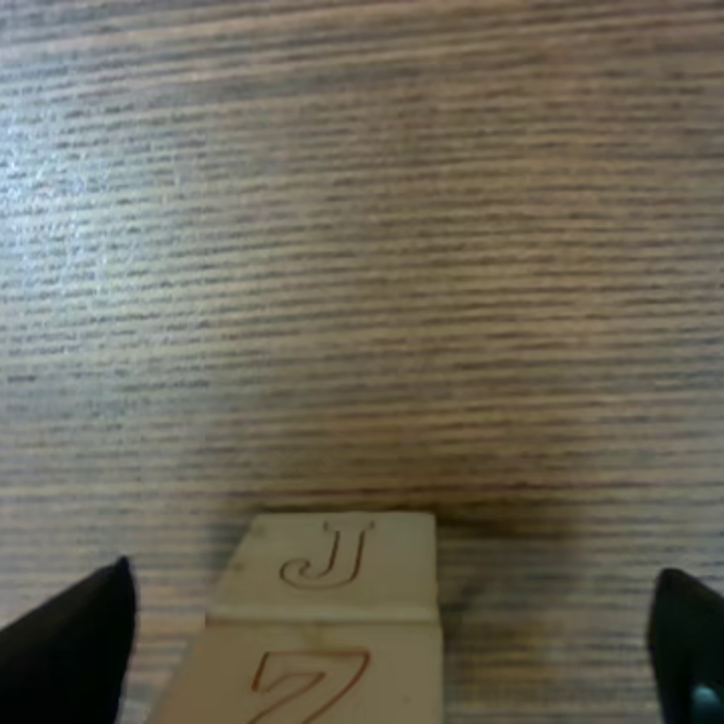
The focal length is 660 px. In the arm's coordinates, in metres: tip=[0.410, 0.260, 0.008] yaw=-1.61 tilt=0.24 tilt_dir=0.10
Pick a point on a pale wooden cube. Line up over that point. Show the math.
Pale wooden cube: pixel (324, 566)
Where the gripper would land: (395, 543)
Gap right in the picture ≈ -0.008 m
Gap up in the picture ≈ 0.007 m, ignoring height (the point only appears below the landing spot because of the viewpoint)
Picture right, in the arm's axes = (cos(yaw), sin(yaw)) = (cos(-1.61), sin(-1.61)) = (-0.039, -0.999)
Picture up, in the arm's axes = (-sin(yaw), cos(yaw)) = (0.999, -0.039)
Move = gap right · picture right + gap up · picture up = -0.008 · (-0.039, -0.999) + 0.007 · (0.999, -0.039) = (0.007, 0.008) m
New position = tip + move = (0.410, 0.260) + (0.007, 0.008) = (0.417, 0.268) m
Distance to move = √(0.007² + 0.008²) = 0.011 m
Lined up before the move (within 0.02 m)? 0.011 < 0.02, so yes
